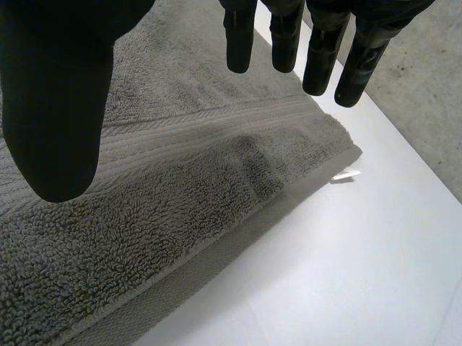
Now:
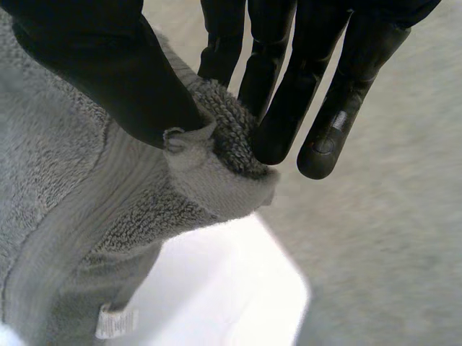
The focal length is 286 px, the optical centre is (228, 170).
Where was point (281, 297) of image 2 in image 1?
out of view
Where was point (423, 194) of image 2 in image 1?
out of view
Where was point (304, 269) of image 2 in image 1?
out of view
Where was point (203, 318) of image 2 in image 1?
[410, 272]
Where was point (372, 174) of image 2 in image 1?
out of view
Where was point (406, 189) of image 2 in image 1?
out of view
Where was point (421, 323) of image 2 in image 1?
out of view
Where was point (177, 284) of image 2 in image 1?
[365, 212]
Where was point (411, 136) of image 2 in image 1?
out of view
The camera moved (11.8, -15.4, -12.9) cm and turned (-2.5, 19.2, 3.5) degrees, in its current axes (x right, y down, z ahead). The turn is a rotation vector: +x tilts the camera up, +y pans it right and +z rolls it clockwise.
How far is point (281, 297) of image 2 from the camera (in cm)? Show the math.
Match in image 1: out of view, so can't triangulate
Depth by eye ≈ 62.2 cm
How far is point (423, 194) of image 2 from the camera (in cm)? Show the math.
Match in image 1: out of view, so can't triangulate
Depth by eye ≈ 59.1 cm
